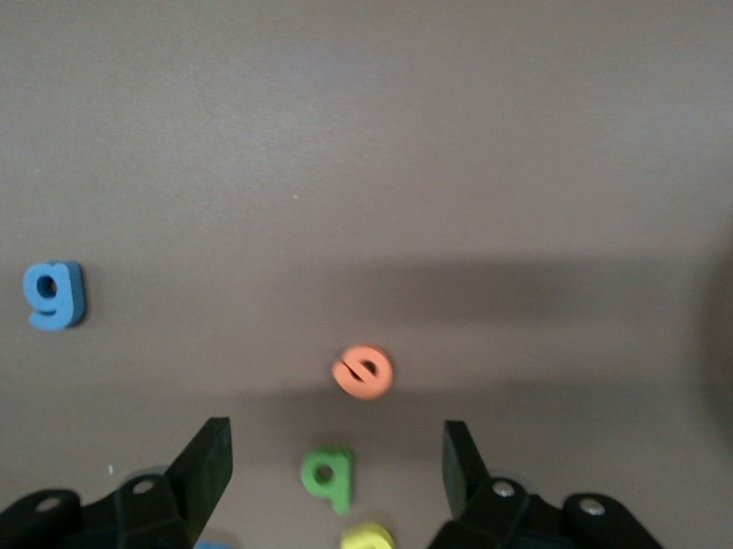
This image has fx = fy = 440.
How far into the scene is the point at column 706, row 254, counting from the camera? -> That's 0.203m.
So how far is the point at column 353, row 249 from the point at column 60, row 251? -> Close to 0.145m.
Now find how far the point at column 706, row 254 is from the point at column 651, row 132. -> ~0.063m
Find the distance between the point at column 536, row 532 and the camera. -> The camera is 0.101m from the point at column 536, row 532.
